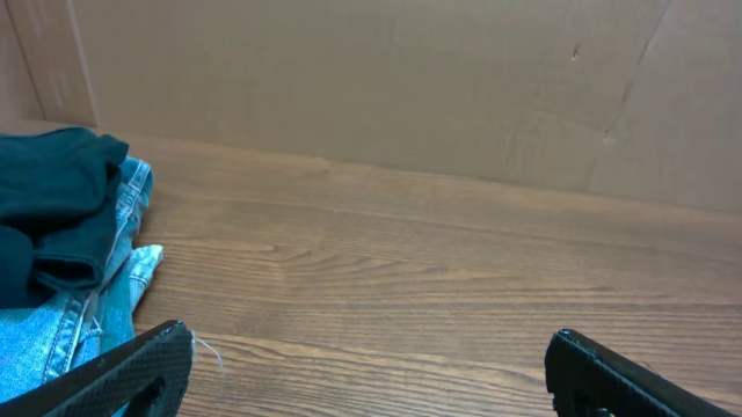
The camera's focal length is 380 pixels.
If a marble started at the black garment at x=60, y=175 and rolled straight toward the left edge of the photo, would it cross the photo's centre line? Answer: No
Which way should the wrist camera pan, right or left, to bring the jeans at x=55, y=335 to the middle of the image? Answer: Left
